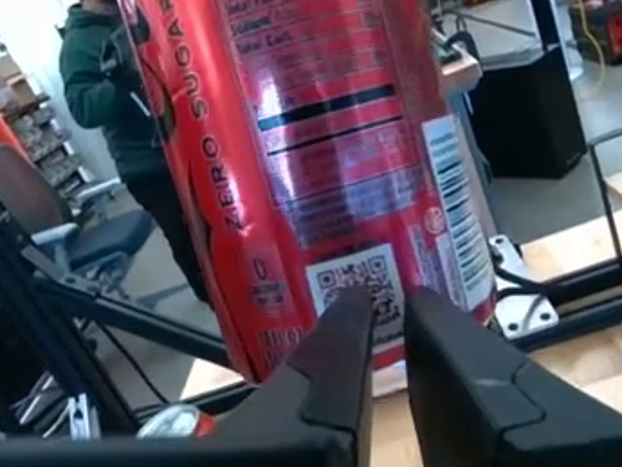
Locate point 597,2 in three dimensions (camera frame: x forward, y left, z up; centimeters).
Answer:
(355.6, -178.7, 143.7)

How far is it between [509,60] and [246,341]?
2.839 m

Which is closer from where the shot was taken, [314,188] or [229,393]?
[314,188]

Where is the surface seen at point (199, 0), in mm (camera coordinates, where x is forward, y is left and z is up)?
(117, 22, 47)

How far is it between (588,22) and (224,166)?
412.0 cm

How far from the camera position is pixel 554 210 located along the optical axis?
2.459 metres

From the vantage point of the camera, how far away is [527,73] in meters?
2.535

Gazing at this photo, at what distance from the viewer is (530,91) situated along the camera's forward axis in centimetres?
257.0

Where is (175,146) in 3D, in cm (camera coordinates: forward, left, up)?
(13.0, 3.0, 1.9)

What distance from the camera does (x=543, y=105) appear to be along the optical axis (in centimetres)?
257.1

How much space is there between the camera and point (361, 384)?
0.227ft

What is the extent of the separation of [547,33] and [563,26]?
552 mm

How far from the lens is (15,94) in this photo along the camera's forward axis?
4413 millimetres

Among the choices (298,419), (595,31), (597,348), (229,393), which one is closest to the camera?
(298,419)

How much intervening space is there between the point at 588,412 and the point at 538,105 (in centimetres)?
276.1

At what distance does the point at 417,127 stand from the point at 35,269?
491 millimetres

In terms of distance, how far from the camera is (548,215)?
7.963ft

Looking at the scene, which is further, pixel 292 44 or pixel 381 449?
pixel 381 449

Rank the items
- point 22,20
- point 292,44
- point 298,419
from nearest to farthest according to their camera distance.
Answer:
point 298,419, point 292,44, point 22,20

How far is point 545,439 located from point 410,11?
0.308 ft

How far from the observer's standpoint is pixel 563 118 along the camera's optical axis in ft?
8.700

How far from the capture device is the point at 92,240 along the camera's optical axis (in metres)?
2.883
